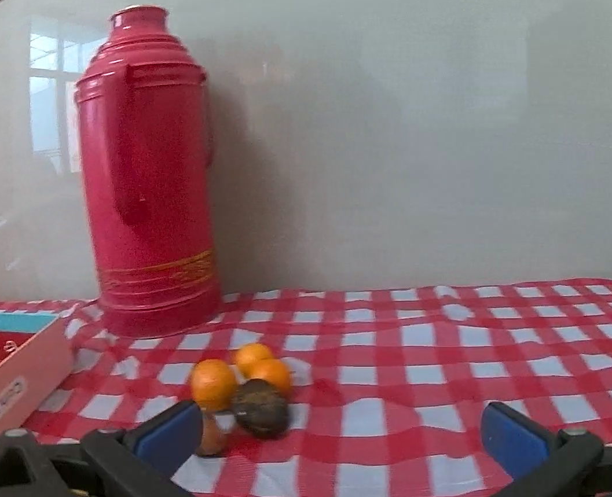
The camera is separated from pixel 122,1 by 49.8 centimetres.
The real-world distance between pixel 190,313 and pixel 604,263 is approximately 54.8 centimetres.
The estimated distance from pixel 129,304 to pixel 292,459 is 26.5 centimetres.
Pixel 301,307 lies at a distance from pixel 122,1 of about 49.4 centimetres.
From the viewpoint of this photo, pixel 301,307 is 48.5 centimetres away.
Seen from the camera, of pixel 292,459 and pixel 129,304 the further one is pixel 129,304.
